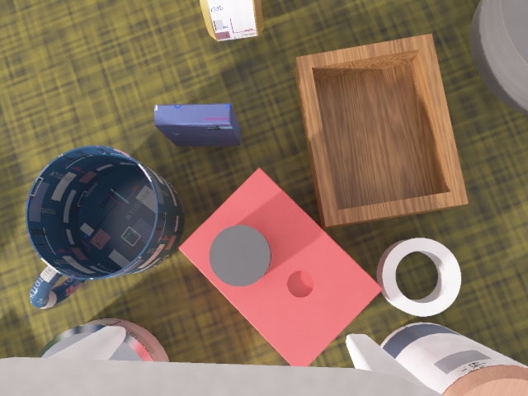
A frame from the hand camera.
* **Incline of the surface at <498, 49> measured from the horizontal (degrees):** 90
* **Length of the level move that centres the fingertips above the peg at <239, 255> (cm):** 2.6
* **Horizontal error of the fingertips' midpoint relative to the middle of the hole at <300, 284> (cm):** 2.5
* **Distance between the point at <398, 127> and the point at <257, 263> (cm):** 14.1
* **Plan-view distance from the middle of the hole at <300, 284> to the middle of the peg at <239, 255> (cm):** 3.5
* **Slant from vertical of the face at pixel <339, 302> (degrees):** 90
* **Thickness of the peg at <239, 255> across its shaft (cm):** 3.2
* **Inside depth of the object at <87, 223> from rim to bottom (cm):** 6.0
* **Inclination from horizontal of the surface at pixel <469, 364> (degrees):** 90
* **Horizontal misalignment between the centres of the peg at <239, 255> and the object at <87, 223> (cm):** 8.5
